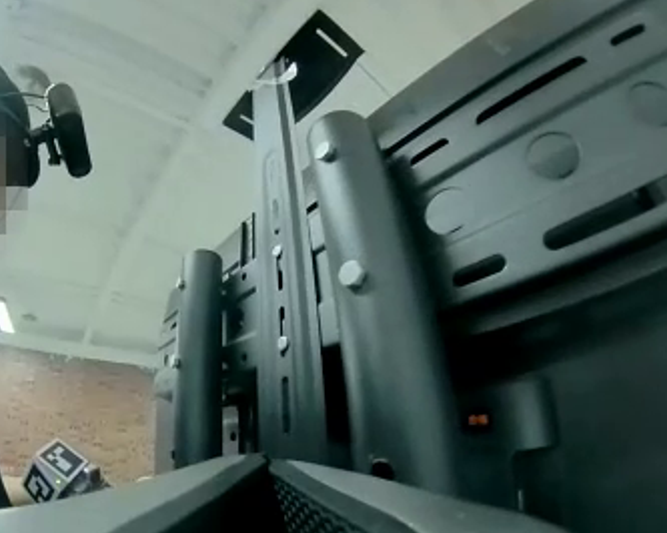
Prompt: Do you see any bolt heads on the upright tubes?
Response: Yes, several.

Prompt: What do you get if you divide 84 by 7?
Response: Dividing 84 by 7 gives 12.

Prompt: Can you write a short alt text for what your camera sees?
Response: A low-angle view of a dark metal stand with upright tubes and slotted brackets beneath a pale ceiling.

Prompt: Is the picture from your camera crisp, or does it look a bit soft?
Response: It looks a bit soft, with fine details slightly smeared.

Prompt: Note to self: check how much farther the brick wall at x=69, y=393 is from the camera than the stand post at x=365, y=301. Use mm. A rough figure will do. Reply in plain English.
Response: It's 2686mm deeper.

